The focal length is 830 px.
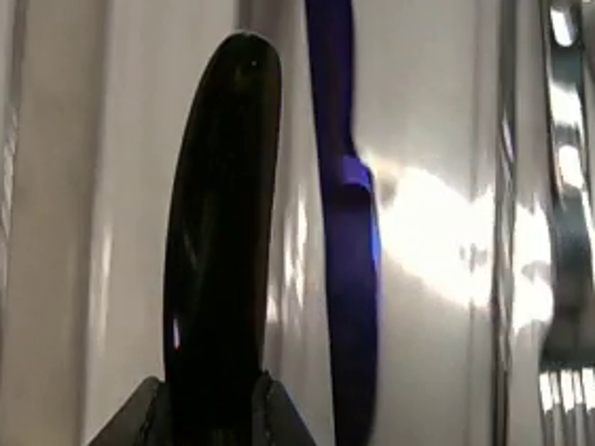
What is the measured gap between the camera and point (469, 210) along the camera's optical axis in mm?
294

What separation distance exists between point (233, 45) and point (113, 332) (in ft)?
0.694

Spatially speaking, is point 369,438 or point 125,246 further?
point 125,246

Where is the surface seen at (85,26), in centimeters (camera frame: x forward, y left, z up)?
(34.2, 8.6, 8.0)

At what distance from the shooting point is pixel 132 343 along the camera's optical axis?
31.5cm

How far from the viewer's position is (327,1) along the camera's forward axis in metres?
0.313

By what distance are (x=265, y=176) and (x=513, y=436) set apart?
7.24 inches

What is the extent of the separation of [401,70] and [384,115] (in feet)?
0.056

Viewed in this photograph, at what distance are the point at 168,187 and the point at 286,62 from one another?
0.213 ft

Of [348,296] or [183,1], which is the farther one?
[183,1]

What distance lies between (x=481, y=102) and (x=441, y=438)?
0.118 meters

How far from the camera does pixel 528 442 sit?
276 millimetres

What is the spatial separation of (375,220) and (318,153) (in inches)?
1.28

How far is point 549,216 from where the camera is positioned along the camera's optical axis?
28.5cm

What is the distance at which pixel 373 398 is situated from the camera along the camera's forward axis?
0.943ft

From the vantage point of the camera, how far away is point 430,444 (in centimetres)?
28.3

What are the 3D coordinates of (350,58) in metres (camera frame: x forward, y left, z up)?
(0.309, -0.019, 0.059)

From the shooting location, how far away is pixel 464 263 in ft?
0.954

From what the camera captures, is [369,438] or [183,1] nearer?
[369,438]

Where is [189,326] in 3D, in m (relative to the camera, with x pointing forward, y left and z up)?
(0.133, 0.018, -0.017)

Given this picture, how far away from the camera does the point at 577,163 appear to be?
0.927ft
